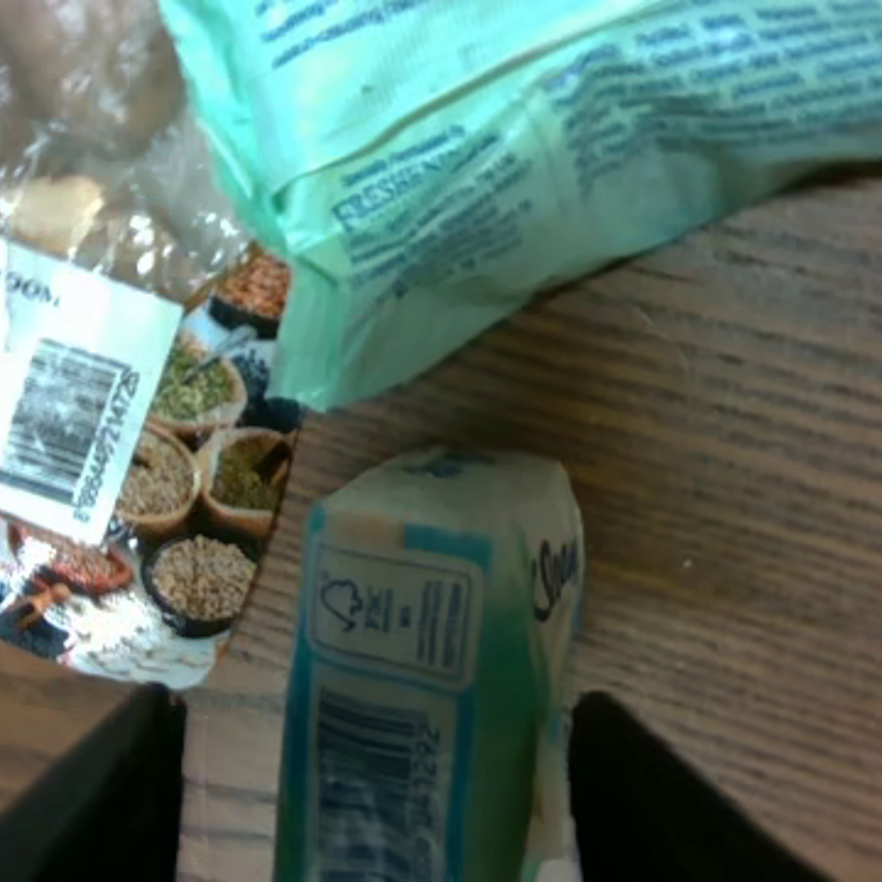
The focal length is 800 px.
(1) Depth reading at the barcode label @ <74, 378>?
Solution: The distance from the camera to the barcode label @ <74, 378> is 114 millimetres.
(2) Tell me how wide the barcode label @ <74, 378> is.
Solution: The barcode label @ <74, 378> is approximately 12 millimetres in width.
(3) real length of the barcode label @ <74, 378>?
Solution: Judging from the image, the barcode label @ <74, 378> is about 23 millimetres long.
